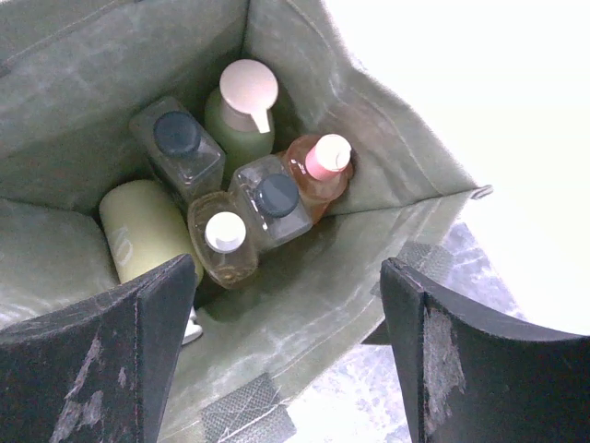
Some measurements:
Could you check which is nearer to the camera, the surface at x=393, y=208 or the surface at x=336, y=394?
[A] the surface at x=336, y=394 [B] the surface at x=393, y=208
[B]
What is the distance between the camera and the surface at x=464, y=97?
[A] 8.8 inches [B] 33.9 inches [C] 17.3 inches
[C]
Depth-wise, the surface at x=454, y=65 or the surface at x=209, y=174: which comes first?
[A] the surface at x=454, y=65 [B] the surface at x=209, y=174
[B]
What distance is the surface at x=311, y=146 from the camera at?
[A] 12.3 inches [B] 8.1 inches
[A]
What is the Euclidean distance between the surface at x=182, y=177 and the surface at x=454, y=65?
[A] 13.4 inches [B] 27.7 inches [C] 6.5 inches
[A]
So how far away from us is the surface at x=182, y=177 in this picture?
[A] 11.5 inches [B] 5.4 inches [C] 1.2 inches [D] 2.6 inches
[A]
